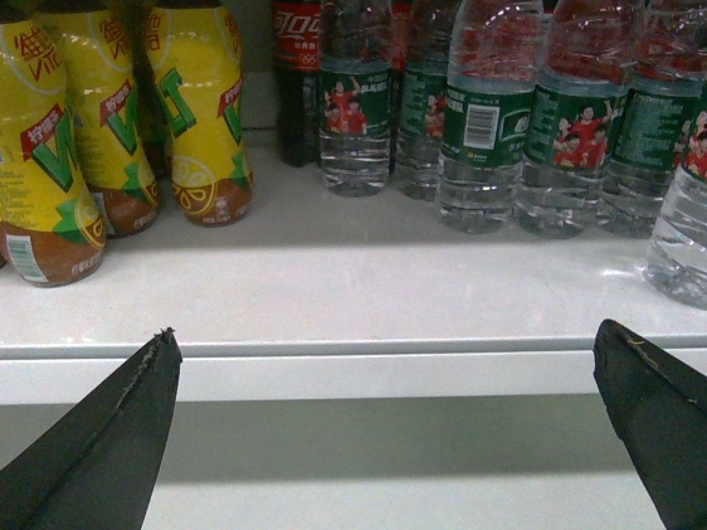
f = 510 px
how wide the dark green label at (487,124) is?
The estimated width of the dark green label at (487,124) is 5.7 centimetres.
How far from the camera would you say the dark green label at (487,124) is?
The dark green label at (487,124) is at a depth of 35.9 centimetres.
